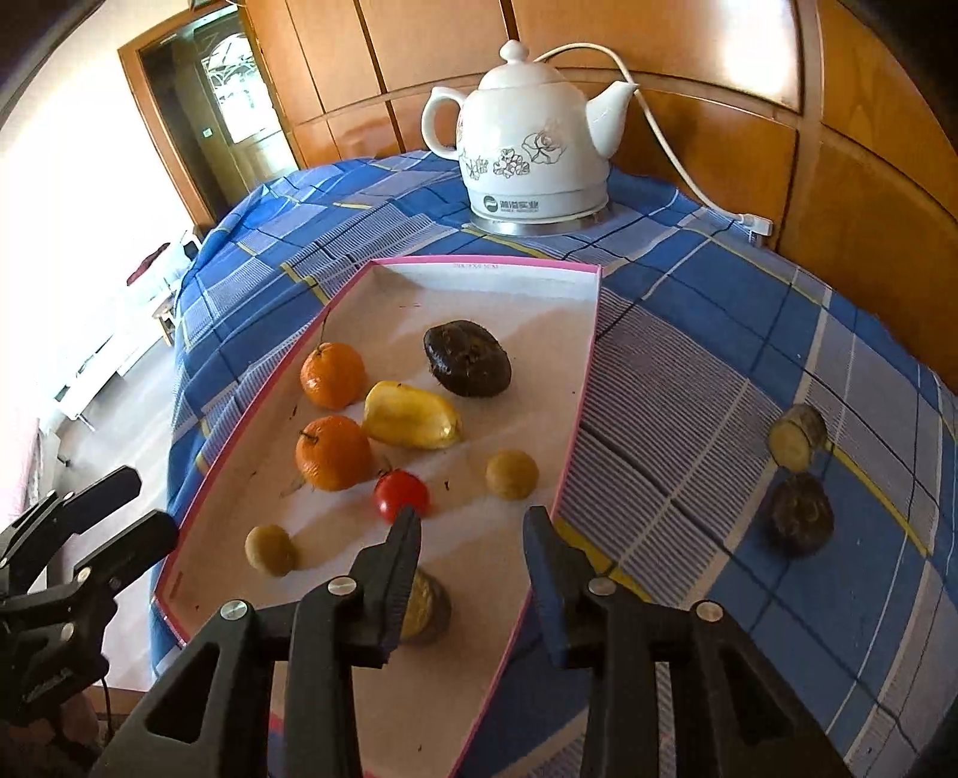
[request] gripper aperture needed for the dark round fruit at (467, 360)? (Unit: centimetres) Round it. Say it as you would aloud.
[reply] Four centimetres
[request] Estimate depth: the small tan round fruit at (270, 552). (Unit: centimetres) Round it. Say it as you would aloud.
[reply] Fifteen centimetres
